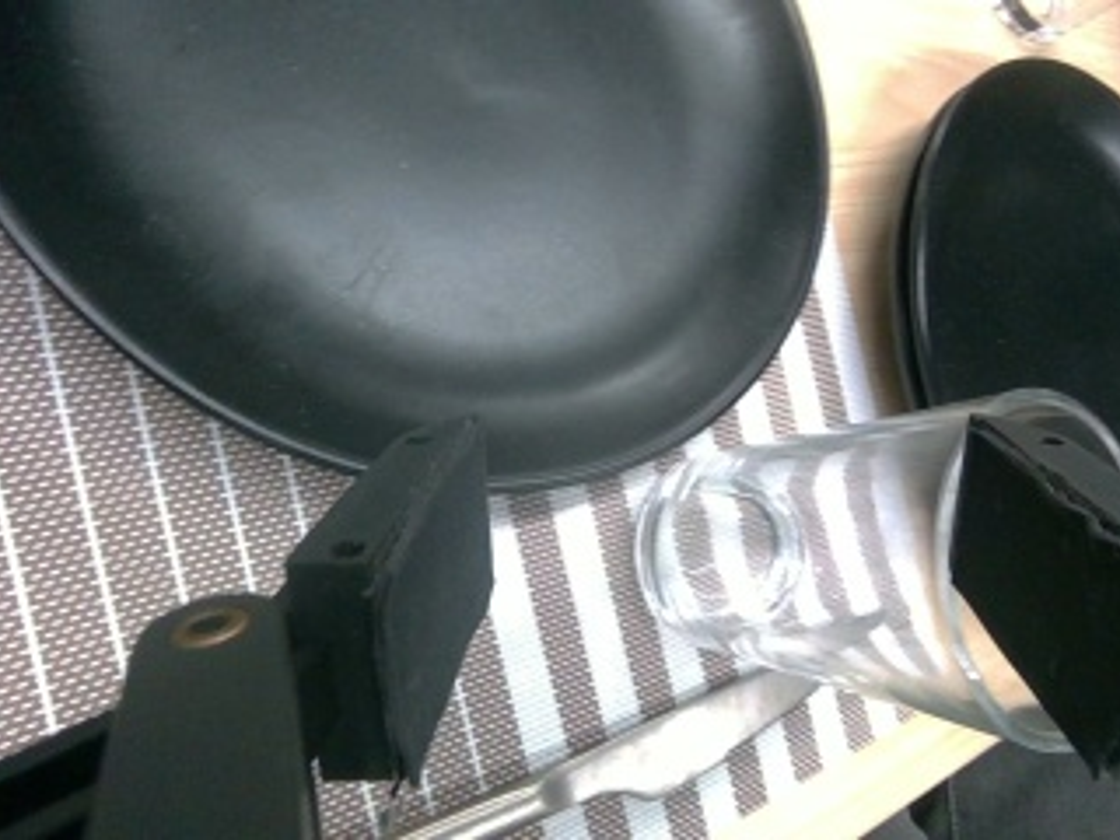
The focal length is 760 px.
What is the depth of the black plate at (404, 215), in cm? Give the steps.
Actual size ~ 18.6 cm
Opposite edges: (22, 245), (817, 245)
Size in the image = 817 - 22 = 795 px
Distance = focal length * actual size / size in the image = 760 * 18.6 / 795 = 17.8 cm
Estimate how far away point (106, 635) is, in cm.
15.2
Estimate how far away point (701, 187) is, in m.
0.228
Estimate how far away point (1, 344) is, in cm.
14.9
